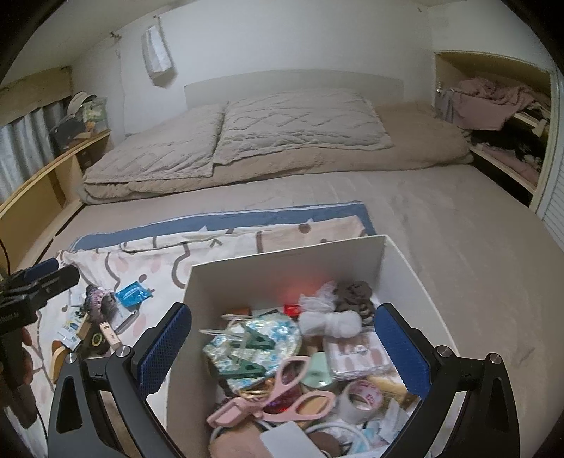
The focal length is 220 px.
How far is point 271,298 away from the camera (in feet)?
1.041

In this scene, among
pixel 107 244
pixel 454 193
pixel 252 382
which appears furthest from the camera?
pixel 454 193

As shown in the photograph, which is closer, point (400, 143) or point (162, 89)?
point (400, 143)

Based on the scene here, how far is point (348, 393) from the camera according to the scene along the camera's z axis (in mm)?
187

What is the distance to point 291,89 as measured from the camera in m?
0.849

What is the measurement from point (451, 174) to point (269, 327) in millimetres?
866

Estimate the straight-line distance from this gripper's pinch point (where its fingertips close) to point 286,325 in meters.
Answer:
0.129

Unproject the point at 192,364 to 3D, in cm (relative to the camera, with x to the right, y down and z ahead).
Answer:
(-10.1, 13.1, 20.0)

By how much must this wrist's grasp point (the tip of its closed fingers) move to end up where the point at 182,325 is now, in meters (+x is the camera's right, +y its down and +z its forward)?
(-0.050, 0.002, -0.037)

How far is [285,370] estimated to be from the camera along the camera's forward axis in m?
0.195

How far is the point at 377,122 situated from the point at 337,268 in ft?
2.414

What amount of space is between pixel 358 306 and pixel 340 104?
2.662 ft

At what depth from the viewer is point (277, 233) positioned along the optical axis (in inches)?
17.05

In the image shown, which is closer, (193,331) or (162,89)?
(193,331)

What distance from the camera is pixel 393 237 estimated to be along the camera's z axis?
443 mm

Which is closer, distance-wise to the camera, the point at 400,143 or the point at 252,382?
the point at 252,382

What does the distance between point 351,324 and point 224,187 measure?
0.639 m

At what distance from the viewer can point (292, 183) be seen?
26.80 inches

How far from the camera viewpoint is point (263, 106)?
73.2 centimetres

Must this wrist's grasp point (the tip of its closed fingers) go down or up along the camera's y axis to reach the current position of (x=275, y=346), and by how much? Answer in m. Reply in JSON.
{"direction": "down", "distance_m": 0.075}

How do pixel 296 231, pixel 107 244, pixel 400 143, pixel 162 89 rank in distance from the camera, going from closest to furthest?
pixel 296 231, pixel 107 244, pixel 400 143, pixel 162 89

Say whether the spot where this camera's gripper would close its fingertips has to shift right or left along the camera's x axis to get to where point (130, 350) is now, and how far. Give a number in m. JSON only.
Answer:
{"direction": "left", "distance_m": 0.060}

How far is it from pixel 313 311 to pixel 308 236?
0.687ft

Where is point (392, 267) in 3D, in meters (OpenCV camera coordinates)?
(0.140, 0.029, 0.262)

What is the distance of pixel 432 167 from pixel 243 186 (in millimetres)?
747

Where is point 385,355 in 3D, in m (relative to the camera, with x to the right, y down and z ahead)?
(0.113, 0.124, 0.206)

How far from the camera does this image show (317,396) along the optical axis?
0.573ft
